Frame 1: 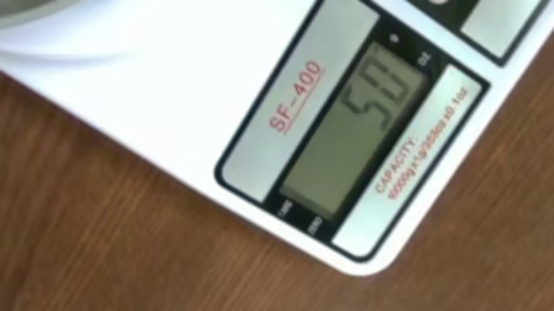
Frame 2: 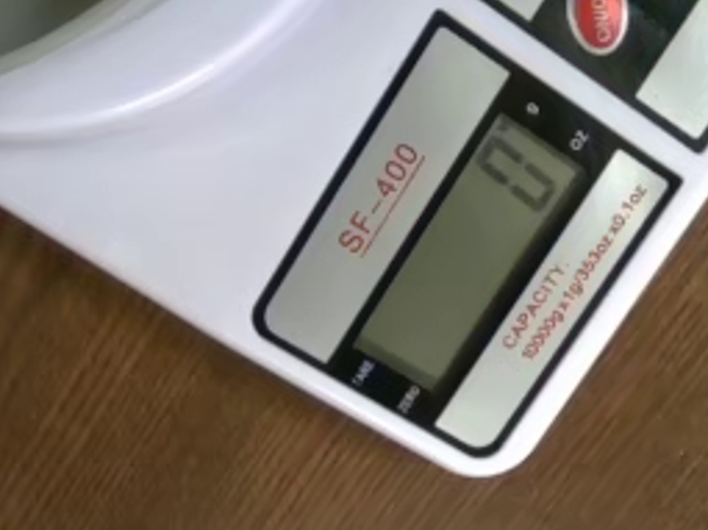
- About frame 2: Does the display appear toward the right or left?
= right
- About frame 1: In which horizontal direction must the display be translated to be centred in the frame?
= left
